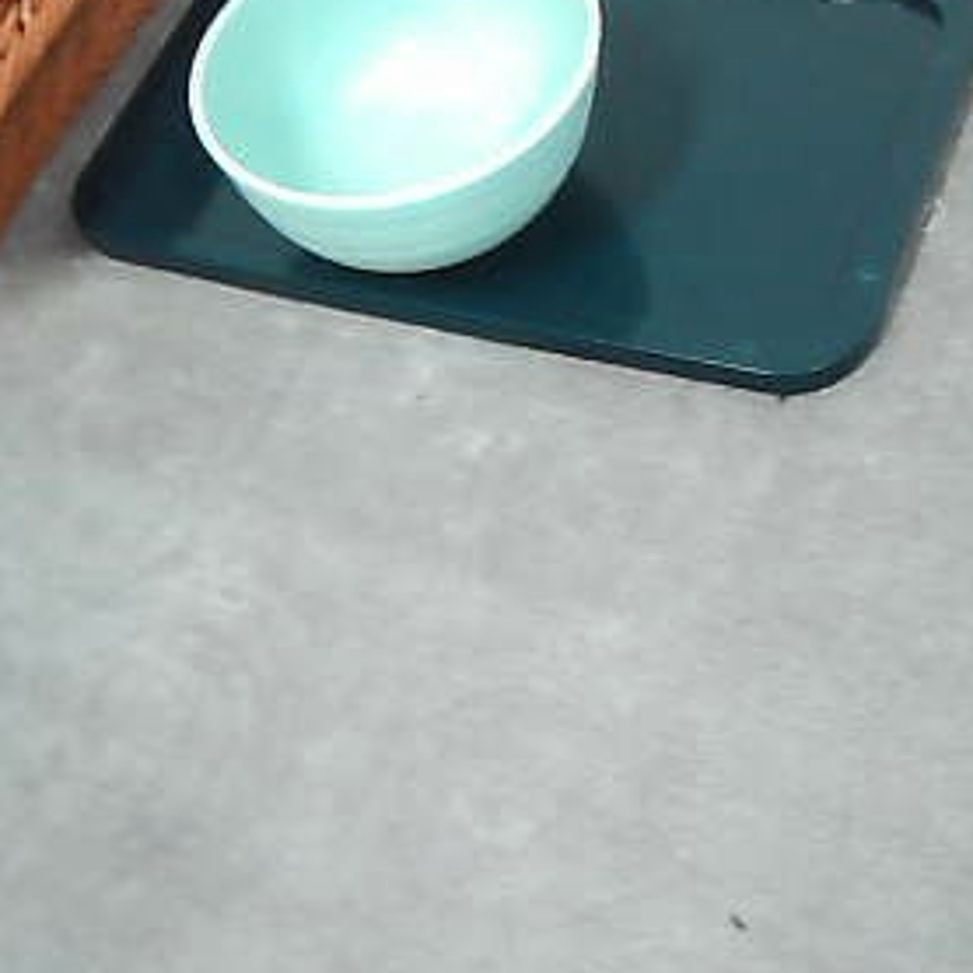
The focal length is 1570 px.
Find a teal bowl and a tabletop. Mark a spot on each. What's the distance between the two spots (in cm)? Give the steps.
Teal bowl: at (393, 85), depth ≈ 50.4 cm
Tabletop: at (453, 635), depth ≈ 41.6 cm
Difference in the image plane ≈ 17.2 cm
Depth difference = 50.4 − 41.6 = 8.8 cm
Distance = √(difference in the image plane² + depth difference²) = √(17.2² + 8.8²) = 19.3 cm
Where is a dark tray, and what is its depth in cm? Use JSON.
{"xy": [789, 162], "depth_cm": 47.4}
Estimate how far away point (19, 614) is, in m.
0.448
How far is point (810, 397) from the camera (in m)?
0.433
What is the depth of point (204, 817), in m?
0.402
